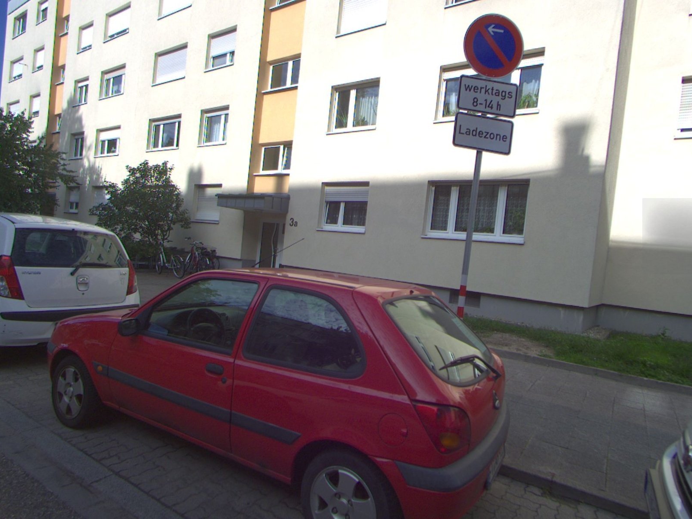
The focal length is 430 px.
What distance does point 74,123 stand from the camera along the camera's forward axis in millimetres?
23601

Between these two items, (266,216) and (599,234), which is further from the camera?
(266,216)

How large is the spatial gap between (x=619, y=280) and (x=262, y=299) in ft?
34.4

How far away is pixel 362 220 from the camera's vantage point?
41.3 ft

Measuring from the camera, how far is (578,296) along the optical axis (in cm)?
856

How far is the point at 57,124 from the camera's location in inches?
1032

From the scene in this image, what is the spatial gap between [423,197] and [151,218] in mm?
9326

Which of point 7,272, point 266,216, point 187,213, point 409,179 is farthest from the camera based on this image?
point 187,213

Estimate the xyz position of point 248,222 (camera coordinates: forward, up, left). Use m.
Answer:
(15.02, 1.24, 3.38)

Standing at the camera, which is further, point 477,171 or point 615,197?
point 615,197

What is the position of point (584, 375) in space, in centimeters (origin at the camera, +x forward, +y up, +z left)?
(610, -163, -349)

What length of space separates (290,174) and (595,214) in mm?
8690

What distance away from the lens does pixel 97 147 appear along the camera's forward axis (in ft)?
72.3

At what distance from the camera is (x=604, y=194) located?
8481 millimetres

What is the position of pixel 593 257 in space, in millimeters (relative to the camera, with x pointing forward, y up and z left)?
(8404, 34, -4965)

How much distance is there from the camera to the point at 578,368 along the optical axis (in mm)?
6296

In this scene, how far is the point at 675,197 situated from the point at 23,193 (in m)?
24.9

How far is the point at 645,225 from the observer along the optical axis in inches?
393

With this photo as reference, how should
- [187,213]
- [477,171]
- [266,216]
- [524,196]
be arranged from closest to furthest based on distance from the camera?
[477,171] → [524,196] → [266,216] → [187,213]

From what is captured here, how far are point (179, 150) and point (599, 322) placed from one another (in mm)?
15819

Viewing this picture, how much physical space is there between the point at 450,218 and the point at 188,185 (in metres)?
11.0

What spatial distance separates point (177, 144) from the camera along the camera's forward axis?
18.1 metres
